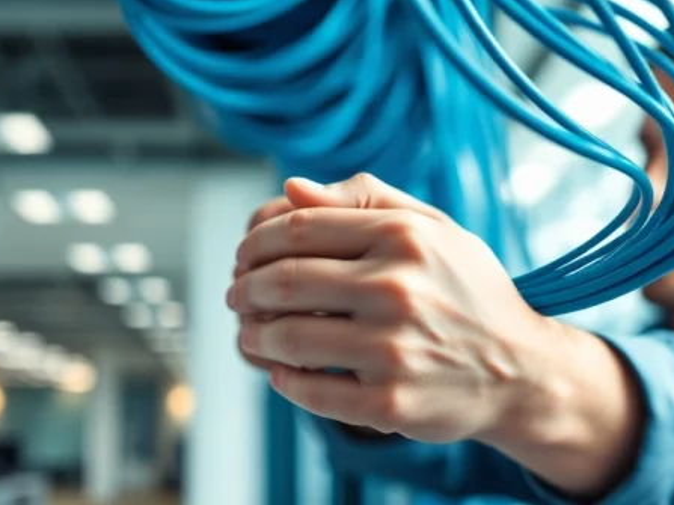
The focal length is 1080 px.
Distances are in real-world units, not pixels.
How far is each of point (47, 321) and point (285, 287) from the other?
17.8 m

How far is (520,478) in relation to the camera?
1.09 m

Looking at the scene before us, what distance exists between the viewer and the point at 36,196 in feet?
24.8

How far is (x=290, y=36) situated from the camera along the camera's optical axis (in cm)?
64

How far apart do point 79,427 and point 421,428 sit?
2990 centimetres

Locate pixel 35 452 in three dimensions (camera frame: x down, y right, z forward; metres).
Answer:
(5.13, -7.71, 27.80)

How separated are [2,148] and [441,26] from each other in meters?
6.26

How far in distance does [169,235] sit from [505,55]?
29.3ft

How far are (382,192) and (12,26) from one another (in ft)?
15.4

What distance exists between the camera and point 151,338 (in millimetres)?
19664

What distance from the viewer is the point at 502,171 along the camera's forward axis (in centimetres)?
103

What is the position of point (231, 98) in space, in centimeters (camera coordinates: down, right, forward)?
(-9, -6, 61)

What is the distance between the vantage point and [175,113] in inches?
256

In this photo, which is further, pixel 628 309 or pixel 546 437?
pixel 628 309

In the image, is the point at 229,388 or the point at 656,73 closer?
the point at 656,73

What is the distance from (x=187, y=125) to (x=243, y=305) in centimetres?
602

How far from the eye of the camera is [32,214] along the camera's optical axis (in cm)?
827

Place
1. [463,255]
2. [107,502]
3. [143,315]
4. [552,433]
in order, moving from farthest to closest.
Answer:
[107,502], [143,315], [552,433], [463,255]

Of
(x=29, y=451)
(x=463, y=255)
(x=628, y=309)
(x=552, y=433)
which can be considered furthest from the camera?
(x=29, y=451)

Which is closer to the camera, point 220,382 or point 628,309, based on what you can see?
point 628,309

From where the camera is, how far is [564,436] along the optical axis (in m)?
0.54

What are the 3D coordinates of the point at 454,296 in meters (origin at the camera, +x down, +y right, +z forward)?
(0.02, 0.05, 0.43)

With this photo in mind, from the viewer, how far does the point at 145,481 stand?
27.7m
